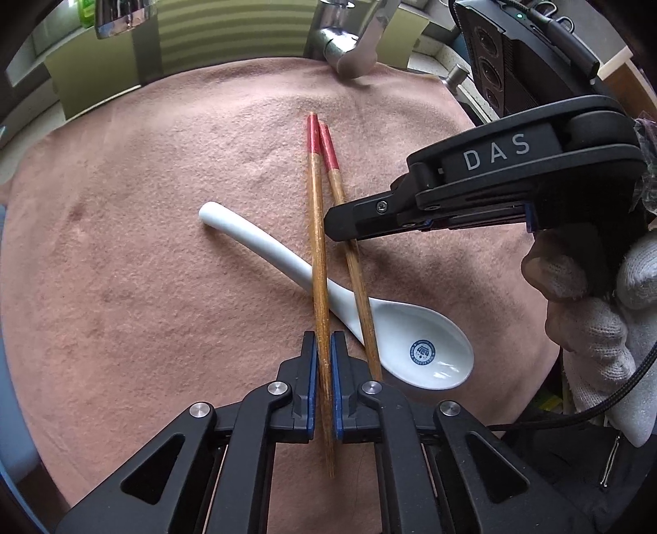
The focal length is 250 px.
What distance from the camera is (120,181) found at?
0.12 m

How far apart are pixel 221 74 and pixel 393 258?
21.1 centimetres

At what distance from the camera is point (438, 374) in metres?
0.12

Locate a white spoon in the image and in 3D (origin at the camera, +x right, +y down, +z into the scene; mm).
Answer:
[410, 345], at (48, 40, 130)

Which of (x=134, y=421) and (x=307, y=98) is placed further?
(x=307, y=98)

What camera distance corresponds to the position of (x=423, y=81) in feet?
0.77

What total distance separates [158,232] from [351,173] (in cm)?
12.7

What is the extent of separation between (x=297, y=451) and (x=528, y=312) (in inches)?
9.05

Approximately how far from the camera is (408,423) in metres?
0.06

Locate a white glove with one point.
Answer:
(596, 328)

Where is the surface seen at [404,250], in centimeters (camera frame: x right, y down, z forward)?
(5.1, -1.4, 15.5)

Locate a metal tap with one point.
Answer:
[349,53]

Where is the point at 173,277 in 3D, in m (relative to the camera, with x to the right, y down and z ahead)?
(-0.078, 0.002, 0.115)

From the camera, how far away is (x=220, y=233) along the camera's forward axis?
0.418 ft

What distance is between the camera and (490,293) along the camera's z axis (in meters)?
0.17

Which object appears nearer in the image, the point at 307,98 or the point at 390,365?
the point at 390,365

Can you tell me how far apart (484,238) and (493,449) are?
179 mm

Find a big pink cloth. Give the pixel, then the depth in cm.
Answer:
(143, 267), 11.2 cm

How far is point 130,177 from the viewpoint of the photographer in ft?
0.39

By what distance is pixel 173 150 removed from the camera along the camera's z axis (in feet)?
0.43
